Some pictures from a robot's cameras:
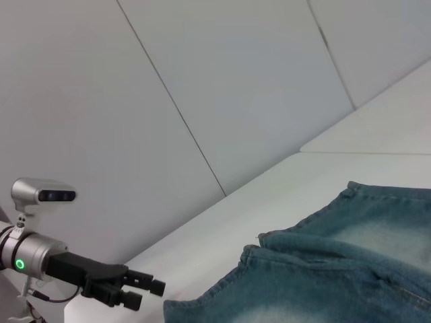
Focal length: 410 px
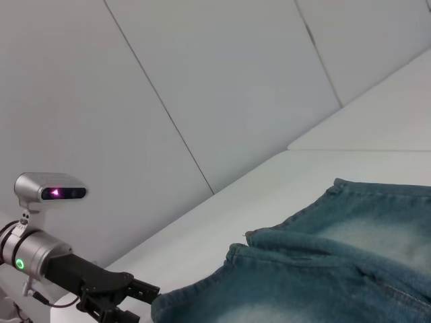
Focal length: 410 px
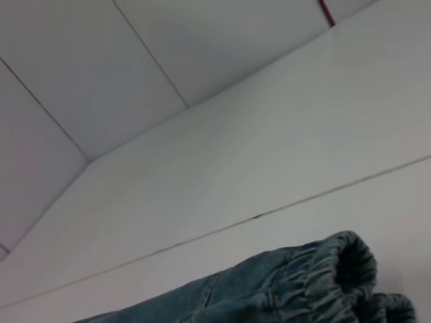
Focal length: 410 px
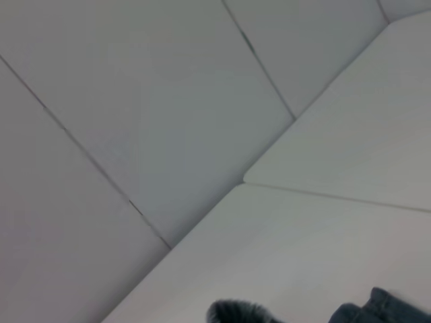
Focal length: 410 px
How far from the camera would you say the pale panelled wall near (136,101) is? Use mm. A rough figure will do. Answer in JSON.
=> {"estimate_mm": 756}
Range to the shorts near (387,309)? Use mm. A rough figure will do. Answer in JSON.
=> {"estimate_mm": 405}
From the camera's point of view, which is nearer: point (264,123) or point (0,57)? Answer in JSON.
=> {"estimate": "point (0,57)"}
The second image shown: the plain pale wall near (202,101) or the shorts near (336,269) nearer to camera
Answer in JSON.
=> {"estimate": "shorts"}
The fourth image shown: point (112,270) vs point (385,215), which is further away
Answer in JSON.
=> {"estimate": "point (112,270)"}
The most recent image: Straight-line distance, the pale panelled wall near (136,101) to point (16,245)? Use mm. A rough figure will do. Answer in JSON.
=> {"estimate_mm": 322}
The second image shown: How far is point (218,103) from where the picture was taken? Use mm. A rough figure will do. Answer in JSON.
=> {"estimate_mm": 920}
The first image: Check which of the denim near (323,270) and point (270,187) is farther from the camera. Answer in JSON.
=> {"estimate": "point (270,187)"}
